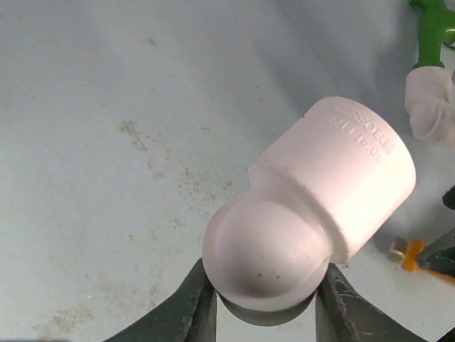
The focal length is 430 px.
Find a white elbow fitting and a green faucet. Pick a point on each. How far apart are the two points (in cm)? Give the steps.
White elbow fitting: pixel (437, 121), depth ≈ 34.7 cm
Green faucet: pixel (446, 26), depth ≈ 37.3 cm
Offset in the image plane ≈ 9.1 cm
Depth offset = 37.3 - 34.7 = 2.6 cm
Distance = √(offset in the image plane² + depth offset²) = √(9.1² + 2.6²) = 9.5 cm
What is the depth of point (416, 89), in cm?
35.4
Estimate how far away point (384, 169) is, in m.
0.106
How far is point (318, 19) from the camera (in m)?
0.370
